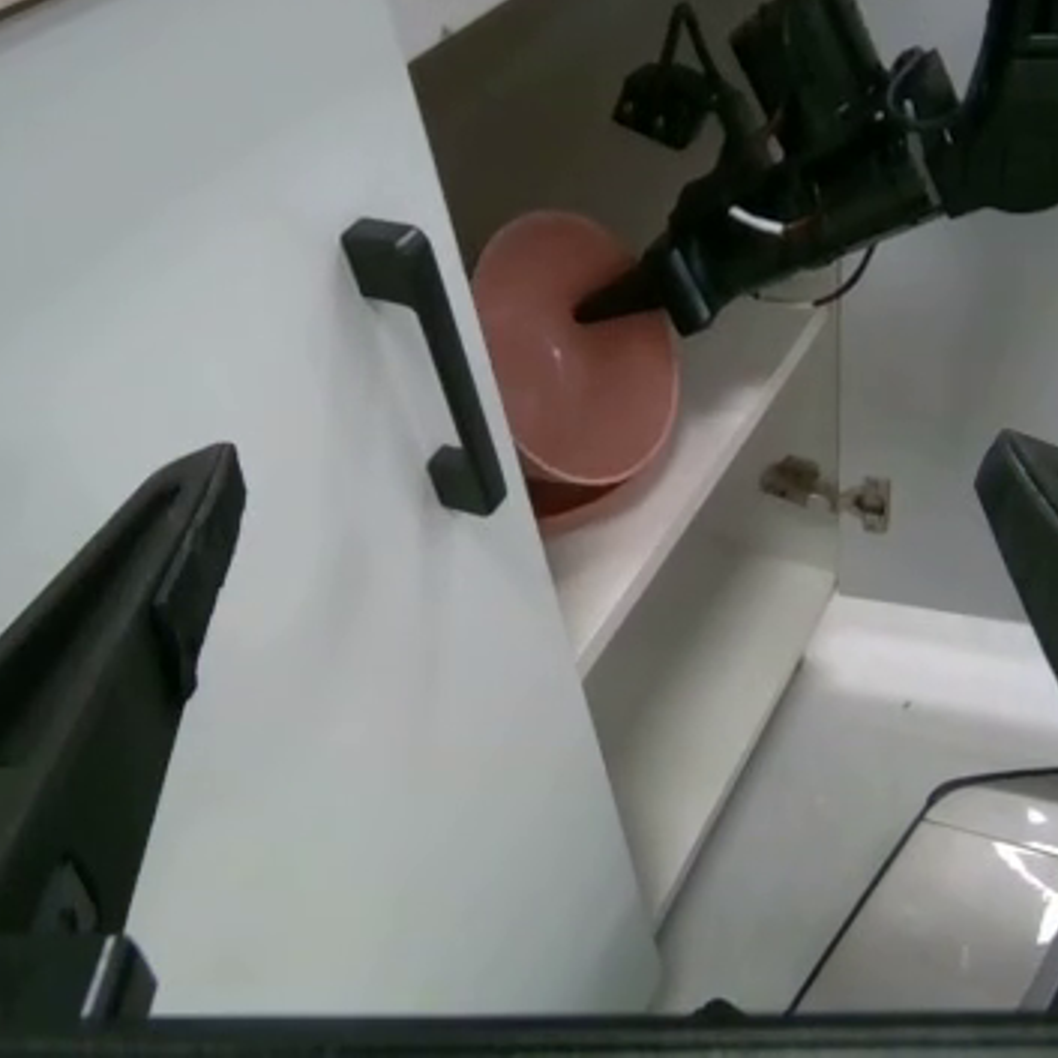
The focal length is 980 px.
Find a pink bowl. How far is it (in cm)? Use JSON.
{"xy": [588, 373], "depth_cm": 55.3}
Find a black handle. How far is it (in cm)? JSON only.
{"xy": [388, 247], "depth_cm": 25.3}
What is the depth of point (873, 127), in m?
0.431
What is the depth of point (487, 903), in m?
0.390
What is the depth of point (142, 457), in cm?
21.0
